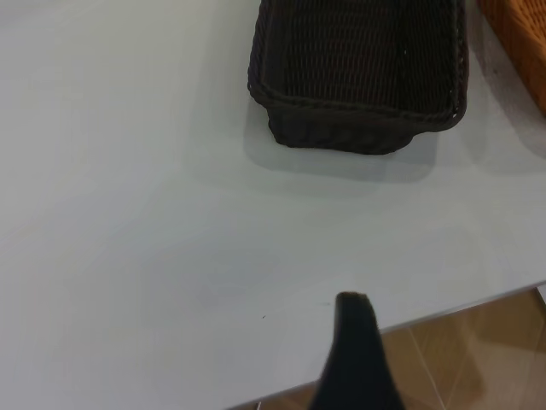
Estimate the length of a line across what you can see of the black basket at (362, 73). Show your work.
Real size ≈ 20.1 cm
Edge pixels: (248, 77), (467, 77)
Size in pixels = 467 - 248 = 219 px
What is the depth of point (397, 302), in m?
0.486
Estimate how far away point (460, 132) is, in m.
0.574
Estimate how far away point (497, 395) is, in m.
1.211
